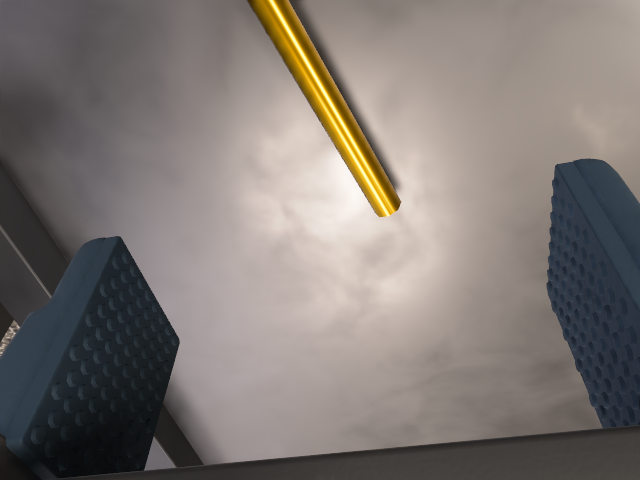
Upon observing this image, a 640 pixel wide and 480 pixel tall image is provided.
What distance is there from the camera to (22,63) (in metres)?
0.27

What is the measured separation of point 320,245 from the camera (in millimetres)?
337

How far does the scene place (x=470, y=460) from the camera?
0.06 m

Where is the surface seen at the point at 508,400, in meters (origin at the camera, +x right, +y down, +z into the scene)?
(0.147, 0.125, 0.434)

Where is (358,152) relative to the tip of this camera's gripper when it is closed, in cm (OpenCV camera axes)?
(1.4, -5.0, 14.7)

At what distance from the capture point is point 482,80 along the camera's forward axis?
268 mm

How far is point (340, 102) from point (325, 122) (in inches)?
0.47

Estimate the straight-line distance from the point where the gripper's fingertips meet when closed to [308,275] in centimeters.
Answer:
22.3

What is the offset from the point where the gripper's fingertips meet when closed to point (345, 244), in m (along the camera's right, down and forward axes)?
(0.011, -0.003, 0.205)

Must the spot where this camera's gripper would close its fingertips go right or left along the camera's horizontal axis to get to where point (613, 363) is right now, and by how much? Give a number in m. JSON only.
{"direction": "right", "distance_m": 0.044}

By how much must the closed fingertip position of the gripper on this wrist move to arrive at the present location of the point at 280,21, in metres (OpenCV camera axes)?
(-0.022, -0.099, 0.107)

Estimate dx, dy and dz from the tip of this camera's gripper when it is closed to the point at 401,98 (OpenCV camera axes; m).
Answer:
(0.036, -0.076, 0.144)

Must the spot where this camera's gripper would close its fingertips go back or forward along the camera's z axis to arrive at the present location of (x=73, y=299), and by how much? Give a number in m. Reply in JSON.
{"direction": "back", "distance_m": 0.020}

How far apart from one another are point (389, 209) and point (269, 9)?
12.0 cm

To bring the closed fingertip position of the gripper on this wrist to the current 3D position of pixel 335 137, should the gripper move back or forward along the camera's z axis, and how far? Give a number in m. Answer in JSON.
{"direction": "forward", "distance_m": 0.142}

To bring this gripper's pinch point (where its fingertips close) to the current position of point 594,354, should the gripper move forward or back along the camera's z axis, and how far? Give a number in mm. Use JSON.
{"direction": "back", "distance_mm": 27}

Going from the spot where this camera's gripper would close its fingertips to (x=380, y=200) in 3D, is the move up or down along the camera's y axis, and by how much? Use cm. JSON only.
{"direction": "up", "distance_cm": 2.7}

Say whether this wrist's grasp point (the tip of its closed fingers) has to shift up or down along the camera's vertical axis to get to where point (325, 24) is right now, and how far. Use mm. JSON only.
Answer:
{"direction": "up", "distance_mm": 104}

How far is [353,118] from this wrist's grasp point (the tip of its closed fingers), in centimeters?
15.7
